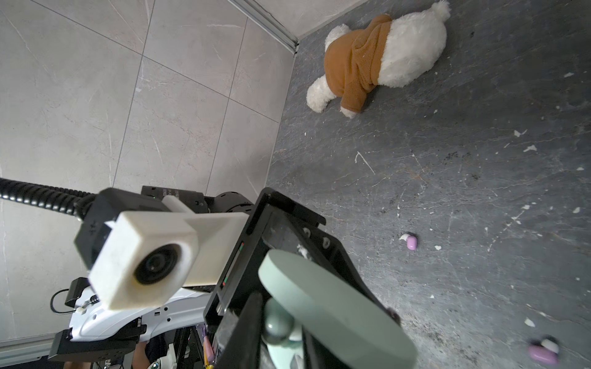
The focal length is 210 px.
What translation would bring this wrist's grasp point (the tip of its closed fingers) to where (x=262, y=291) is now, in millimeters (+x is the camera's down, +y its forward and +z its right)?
(16, 42, -12)

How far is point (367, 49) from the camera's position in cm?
37.3

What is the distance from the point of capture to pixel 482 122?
0.313 meters

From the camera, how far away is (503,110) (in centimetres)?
29.8

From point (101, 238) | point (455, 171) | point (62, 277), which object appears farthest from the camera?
point (62, 277)

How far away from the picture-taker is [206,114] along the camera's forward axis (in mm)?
676

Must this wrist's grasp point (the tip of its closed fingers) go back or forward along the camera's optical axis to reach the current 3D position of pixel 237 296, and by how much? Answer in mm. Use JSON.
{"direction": "forward", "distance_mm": 35}

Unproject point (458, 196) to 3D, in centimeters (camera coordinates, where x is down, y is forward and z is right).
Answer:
(1.7, 32.0, 27.2)

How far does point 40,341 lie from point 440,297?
0.906 m

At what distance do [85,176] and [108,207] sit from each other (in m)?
0.618

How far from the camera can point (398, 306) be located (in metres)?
0.356

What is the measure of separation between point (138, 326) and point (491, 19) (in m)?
0.741

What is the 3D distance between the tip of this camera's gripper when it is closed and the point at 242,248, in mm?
52

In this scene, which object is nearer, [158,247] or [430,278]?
[158,247]

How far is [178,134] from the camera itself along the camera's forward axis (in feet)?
2.103

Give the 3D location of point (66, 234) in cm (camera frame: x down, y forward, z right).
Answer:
(11.8, 52.6, -55.2)

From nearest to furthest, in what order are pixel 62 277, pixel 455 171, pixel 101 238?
pixel 101 238 → pixel 455 171 → pixel 62 277

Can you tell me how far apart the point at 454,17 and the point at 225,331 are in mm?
553

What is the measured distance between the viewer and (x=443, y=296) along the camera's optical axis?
313 mm

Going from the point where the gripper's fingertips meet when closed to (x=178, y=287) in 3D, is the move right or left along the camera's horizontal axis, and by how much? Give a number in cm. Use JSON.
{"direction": "left", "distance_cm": 4.8}

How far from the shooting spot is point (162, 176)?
632 millimetres

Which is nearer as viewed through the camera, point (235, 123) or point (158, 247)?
point (158, 247)

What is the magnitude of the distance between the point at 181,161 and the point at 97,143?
0.666 feet

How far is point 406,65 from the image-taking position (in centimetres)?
33.1

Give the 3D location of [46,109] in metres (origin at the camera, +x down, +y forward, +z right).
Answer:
(-0.165, 0.476, -0.544)

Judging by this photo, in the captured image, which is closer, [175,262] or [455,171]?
[175,262]

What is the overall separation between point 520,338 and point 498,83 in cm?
32.3
